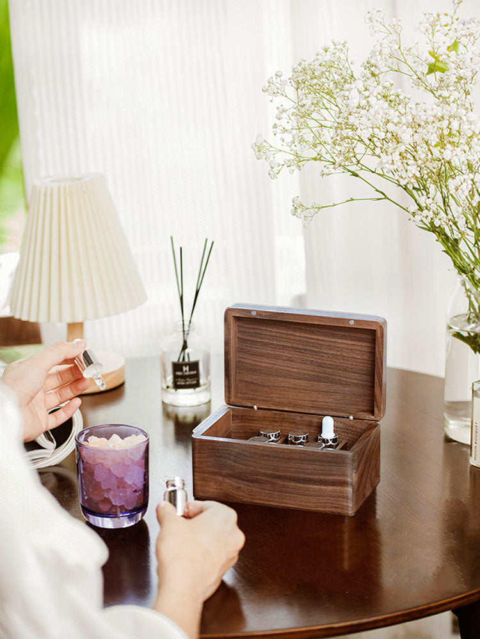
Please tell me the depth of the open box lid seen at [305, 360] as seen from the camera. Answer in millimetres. 1360 millimetres
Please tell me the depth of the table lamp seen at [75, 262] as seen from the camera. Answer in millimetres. 1577 millimetres
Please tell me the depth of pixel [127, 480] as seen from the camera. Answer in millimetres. 1219 millimetres
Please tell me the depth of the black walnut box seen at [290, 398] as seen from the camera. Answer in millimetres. 1370 millimetres
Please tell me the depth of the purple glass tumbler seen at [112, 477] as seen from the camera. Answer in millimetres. 1218 millimetres
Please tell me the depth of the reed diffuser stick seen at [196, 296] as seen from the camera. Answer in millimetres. 1551 millimetres
